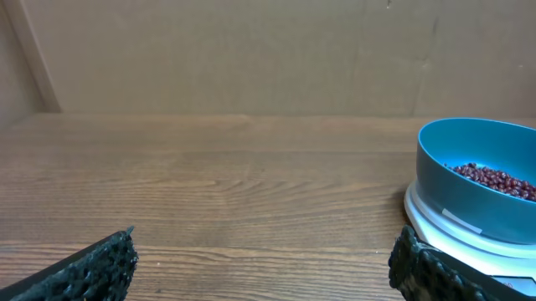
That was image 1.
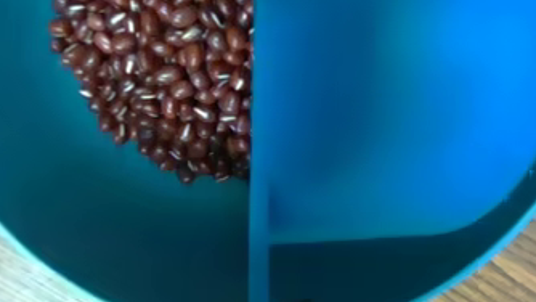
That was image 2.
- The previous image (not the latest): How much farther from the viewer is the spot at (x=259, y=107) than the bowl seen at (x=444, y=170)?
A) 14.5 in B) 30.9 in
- A) 14.5 in
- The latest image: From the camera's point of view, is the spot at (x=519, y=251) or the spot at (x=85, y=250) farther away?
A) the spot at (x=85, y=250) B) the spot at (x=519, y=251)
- B) the spot at (x=519, y=251)
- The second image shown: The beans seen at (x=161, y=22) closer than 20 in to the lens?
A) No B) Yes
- B) Yes
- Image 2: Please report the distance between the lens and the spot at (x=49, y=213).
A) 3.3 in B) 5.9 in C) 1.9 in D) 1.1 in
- B) 5.9 in
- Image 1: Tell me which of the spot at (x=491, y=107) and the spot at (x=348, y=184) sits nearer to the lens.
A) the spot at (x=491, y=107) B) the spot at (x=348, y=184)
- B) the spot at (x=348, y=184)
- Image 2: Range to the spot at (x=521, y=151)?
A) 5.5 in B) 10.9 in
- A) 5.5 in
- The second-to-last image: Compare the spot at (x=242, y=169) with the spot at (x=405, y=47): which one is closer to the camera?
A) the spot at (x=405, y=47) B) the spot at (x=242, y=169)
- B) the spot at (x=242, y=169)
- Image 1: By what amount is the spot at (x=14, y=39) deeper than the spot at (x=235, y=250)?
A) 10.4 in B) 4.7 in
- A) 10.4 in
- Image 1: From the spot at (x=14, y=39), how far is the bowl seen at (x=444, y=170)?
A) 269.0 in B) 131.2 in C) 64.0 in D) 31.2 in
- D) 31.2 in
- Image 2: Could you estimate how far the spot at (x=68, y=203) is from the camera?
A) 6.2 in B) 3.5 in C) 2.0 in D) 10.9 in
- A) 6.2 in
